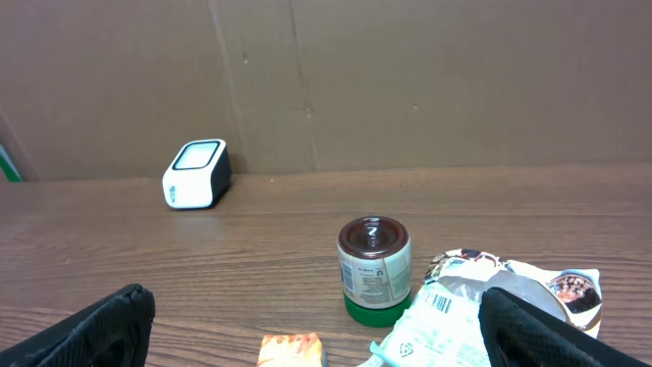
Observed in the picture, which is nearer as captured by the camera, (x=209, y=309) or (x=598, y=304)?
(x=598, y=304)

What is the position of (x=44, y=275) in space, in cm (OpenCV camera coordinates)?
(-38.0, 12.8, 44.6)

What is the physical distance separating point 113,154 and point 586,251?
2.880ft

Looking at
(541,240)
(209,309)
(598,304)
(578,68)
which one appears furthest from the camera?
(578,68)

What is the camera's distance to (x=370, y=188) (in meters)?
0.56

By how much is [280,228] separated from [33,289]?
1.070 feet

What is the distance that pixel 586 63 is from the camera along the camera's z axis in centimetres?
48.1

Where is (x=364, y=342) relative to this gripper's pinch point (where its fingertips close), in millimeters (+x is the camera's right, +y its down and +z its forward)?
(37, 108, 198)

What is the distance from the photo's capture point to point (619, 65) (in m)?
0.47

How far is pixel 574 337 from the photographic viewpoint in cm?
6.4

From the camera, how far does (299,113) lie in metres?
0.61

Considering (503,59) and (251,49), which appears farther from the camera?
(251,49)

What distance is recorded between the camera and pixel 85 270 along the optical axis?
44.6 centimetres

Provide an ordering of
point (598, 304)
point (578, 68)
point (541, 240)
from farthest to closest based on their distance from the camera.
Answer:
point (578, 68) > point (541, 240) > point (598, 304)

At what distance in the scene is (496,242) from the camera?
390 mm

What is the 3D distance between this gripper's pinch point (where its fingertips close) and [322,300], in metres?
0.27

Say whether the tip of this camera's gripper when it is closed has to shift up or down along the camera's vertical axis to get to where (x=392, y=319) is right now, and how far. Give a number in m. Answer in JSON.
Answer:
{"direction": "down", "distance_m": 0.091}

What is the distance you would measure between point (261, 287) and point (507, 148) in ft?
1.51

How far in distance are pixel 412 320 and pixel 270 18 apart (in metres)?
0.51

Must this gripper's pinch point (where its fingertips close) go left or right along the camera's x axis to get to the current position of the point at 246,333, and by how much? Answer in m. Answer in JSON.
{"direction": "left", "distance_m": 0.074}

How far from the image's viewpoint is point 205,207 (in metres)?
0.57

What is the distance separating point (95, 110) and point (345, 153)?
0.56 meters

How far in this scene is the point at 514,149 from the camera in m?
0.56

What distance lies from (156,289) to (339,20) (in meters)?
0.47

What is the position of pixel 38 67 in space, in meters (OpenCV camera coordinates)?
(-0.606, -0.243, 0.696)

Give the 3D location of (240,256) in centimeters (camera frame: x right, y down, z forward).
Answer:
(-10.7, 9.7, 43.2)

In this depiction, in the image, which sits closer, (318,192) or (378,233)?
(378,233)
